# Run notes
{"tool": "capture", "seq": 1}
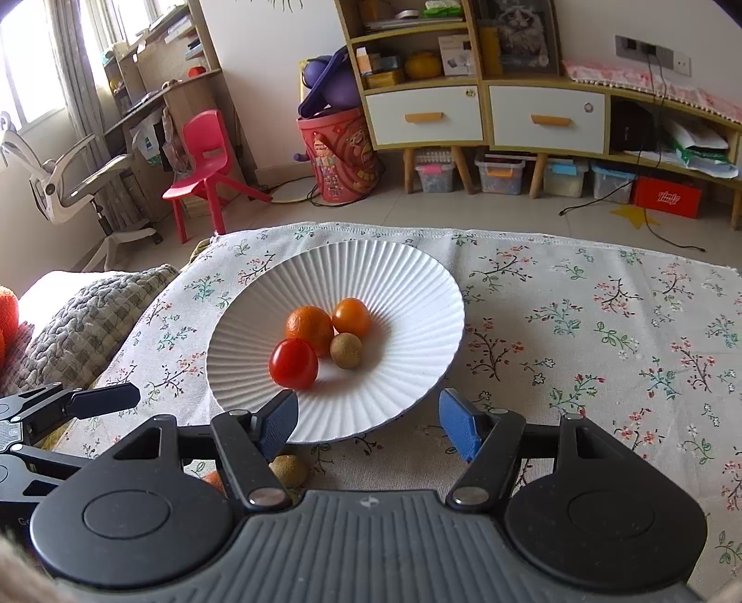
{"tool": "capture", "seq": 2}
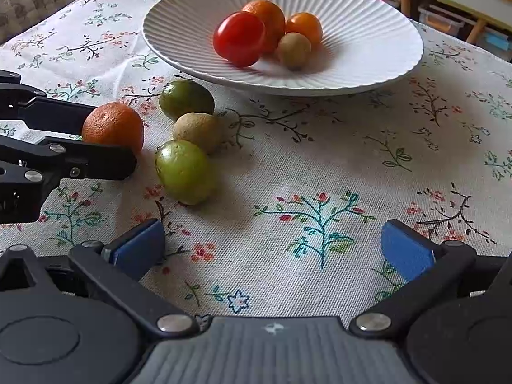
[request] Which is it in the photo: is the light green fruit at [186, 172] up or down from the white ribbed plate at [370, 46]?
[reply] down
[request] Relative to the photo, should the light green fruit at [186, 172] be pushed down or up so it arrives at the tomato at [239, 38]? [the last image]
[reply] up
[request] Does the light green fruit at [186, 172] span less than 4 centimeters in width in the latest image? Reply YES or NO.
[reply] YES
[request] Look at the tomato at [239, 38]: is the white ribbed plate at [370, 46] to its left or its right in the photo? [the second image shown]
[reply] right
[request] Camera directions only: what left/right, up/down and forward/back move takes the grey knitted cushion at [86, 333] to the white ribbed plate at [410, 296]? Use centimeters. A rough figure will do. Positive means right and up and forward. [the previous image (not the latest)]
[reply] (42, 4, -7)
